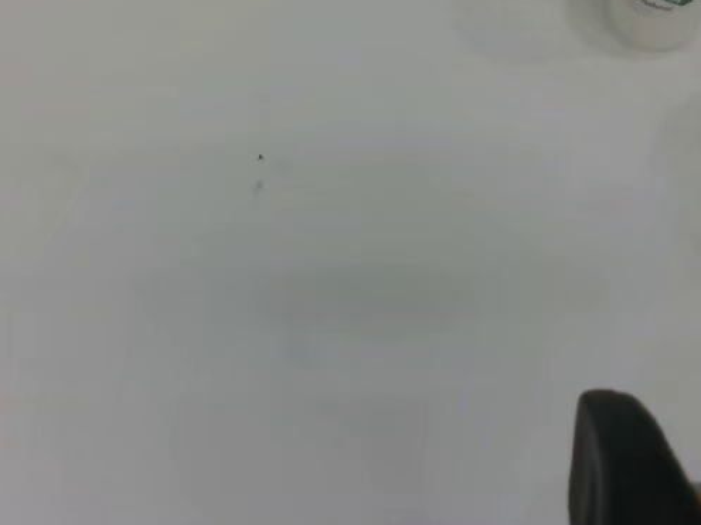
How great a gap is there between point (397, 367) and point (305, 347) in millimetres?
55

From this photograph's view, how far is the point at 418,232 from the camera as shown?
1.764ft

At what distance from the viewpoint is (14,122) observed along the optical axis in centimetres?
58.9

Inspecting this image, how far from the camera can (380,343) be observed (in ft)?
1.67

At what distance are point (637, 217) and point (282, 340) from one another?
231mm

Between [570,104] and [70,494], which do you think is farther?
[570,104]

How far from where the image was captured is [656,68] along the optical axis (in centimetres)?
58.1

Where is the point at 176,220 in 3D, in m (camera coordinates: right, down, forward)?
(-0.110, -0.027, 0.551)

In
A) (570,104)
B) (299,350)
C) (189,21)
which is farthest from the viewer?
(189,21)

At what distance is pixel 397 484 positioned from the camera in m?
0.47

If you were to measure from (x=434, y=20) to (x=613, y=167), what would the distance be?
16.5 centimetres

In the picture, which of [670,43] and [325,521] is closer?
[325,521]

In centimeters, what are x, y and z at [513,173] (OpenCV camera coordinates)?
(10.4, -5.7, 55.2)

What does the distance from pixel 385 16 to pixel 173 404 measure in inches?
12.05

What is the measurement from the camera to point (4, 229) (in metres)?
0.55

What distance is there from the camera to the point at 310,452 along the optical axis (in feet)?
1.59

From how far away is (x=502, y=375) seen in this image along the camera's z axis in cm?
49.5

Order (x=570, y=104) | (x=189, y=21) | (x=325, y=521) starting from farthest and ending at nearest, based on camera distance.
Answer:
(x=189, y=21) > (x=570, y=104) > (x=325, y=521)

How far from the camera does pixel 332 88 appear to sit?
0.59 meters

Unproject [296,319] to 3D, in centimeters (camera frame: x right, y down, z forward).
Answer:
(-3.2, 3.4, 51.8)

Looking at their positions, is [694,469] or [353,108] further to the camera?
[353,108]

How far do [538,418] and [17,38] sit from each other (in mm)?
439

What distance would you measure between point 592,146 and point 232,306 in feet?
0.82
